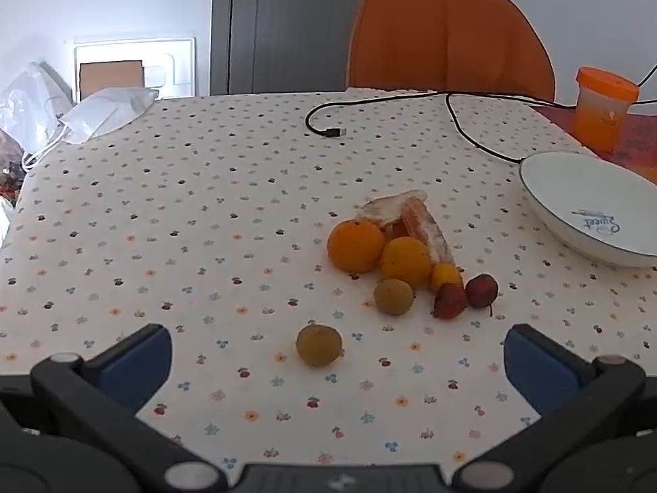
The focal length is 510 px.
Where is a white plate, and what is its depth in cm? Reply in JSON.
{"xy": [608, 213], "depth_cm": 50.1}
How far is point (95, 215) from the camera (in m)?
0.407
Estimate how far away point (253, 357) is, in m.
0.302
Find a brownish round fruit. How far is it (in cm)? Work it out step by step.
Pixel: (318, 342)
Opposite edges: (295, 345), (342, 345)
Apparent span = 342 - 295 = 47 px
Actual span ~ 2.8 cm
Depth = focal length * actual span / apparent span = 510 * 2.8 / 47 = 30.4 cm
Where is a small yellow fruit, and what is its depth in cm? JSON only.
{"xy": [442, 274], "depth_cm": 36.3}
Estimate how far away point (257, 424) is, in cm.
26.0
